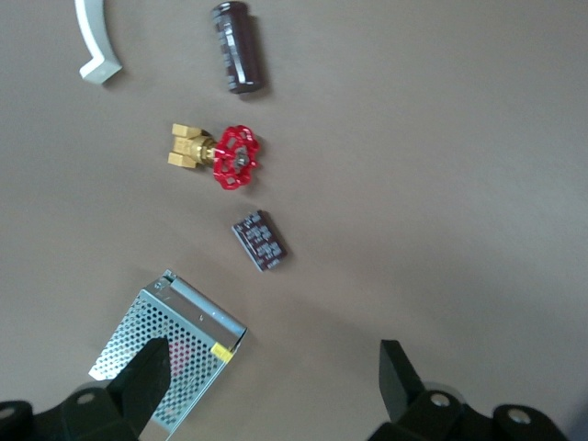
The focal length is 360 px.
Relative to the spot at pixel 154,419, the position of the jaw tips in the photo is higher.
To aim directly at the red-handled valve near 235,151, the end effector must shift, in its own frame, up.
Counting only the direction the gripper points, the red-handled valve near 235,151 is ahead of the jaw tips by 11.6 cm.
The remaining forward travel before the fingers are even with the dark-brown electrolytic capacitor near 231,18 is 12.1 cm.
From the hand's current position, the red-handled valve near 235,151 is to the left.
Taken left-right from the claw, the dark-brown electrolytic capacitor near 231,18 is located 3.9 cm to the left.
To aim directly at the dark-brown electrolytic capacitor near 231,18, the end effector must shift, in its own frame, up.
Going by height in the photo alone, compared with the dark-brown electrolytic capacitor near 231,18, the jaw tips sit lower.
